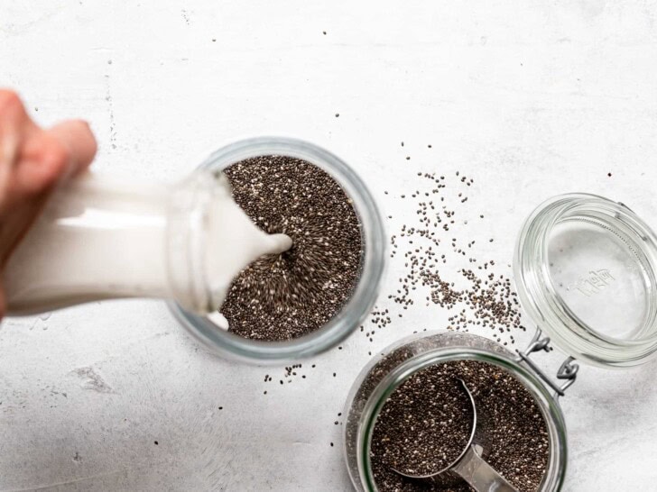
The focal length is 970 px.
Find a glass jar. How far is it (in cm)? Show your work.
Pixel: (360, 290)
Edge pixels: (273, 362), (328, 151)
Apparent size = √((328 − 273)² + (362 − 151)²) = 218 px
True size ≈ 10.3 cm
Depth = focal length × true size ÷ apparent size = 970 × 10.3 ÷ 218 = 45.8 cm
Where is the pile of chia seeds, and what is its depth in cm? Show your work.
Pixel: (311, 252)
Edge pixels: (288, 339), (297, 159)
Apparent size = √((297 − 288)² + (339 − 159)²) = 180 px
True size ≈ 9.1 cm
Depth = focal length × true size ÷ apparent size = 970 × 9.1 ÷ 180 = 49.0 cm
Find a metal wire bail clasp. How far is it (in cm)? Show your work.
Pixel: (562, 371)
Edge pixels: (529, 344), (570, 386)
Apparent size = √((570 − 529)² + (386 − 344)²) = 59 px
True size ≈ 2.9 cm
Depth = focal length × true size ÷ apparent size = 970 × 2.9 ÷ 59 = 47.7 cm
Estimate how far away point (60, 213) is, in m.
0.359
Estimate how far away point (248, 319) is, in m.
0.485
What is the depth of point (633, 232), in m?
0.521
